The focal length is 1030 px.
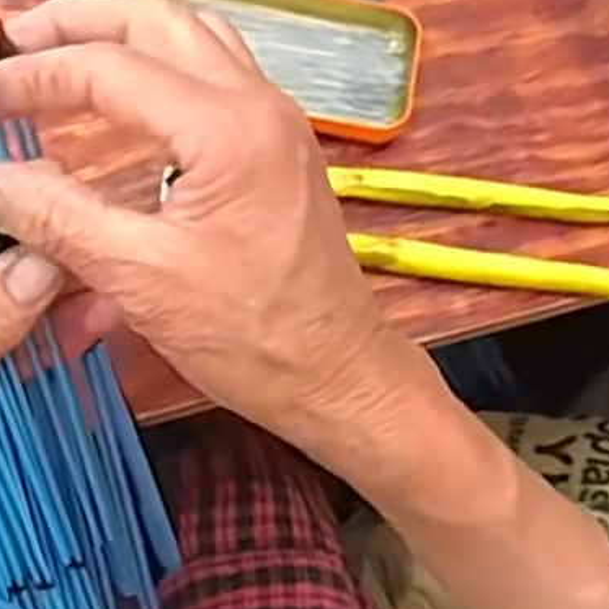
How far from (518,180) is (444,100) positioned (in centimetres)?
5.3

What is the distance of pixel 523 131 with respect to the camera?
502 mm

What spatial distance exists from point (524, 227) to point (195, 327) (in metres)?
0.250

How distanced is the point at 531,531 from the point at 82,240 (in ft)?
0.475

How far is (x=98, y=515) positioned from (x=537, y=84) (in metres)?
0.294

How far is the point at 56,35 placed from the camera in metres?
0.293

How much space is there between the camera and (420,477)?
0.284 meters

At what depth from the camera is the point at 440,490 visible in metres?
0.286

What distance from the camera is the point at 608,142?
0.509 meters

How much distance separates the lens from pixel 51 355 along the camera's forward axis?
337mm

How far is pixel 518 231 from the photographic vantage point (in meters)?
0.477

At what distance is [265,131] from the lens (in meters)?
0.264

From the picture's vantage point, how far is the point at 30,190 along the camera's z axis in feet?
0.873

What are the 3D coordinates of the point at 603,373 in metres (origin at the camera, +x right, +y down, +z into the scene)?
(0.343, 0.076, 1.260)

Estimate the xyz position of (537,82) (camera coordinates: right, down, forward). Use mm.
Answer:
(114, -110, 516)

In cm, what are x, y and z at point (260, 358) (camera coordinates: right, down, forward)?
(-1.2, 1.4, 26.9)

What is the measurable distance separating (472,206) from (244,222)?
220mm
